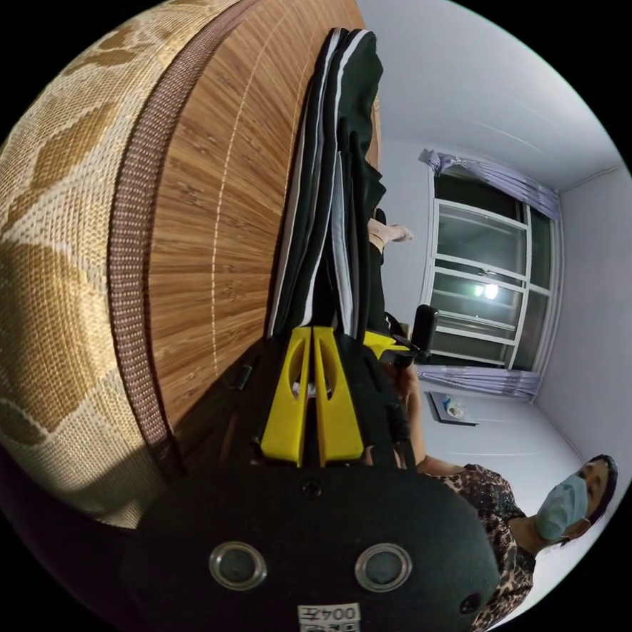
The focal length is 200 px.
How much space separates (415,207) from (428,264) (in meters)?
0.727

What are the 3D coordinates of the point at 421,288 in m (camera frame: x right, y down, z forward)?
(1.368, -0.374, 2.405)

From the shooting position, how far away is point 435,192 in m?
2.123

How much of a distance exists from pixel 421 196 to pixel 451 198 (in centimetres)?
51.9

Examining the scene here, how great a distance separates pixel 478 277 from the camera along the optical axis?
2.311 metres

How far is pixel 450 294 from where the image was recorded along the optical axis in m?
2.504

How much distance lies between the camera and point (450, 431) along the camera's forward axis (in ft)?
5.719

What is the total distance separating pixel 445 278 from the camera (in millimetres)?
2451

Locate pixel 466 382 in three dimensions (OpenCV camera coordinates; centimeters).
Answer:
(247.2, 102.6, 262.5)

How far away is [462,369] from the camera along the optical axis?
266.6 cm

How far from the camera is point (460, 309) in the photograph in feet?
8.312

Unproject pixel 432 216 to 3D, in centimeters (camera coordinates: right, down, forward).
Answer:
(146.5, -126.6, 213.1)

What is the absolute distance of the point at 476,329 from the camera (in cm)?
254.3

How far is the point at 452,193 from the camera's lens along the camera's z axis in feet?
6.813
